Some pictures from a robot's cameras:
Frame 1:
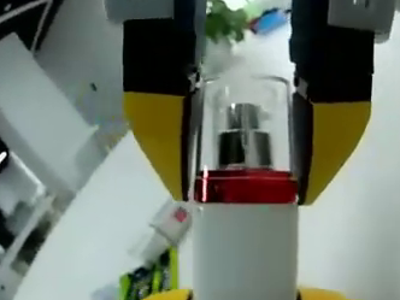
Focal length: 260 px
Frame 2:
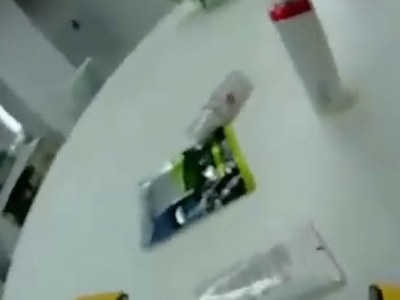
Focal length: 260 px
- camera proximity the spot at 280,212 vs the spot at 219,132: The spot at 280,212.
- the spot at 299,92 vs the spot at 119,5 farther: The spot at 119,5.
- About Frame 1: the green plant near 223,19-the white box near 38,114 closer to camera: The green plant.
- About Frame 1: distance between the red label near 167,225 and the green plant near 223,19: 795 mm.
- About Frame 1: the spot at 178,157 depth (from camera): 88 mm.
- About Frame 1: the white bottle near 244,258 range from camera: 78 mm.
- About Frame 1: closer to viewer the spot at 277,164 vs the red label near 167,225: The spot at 277,164.
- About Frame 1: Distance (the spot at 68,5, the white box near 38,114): 1414 mm.
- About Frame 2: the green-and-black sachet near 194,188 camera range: 303 mm.
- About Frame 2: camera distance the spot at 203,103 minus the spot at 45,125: -1955 mm.
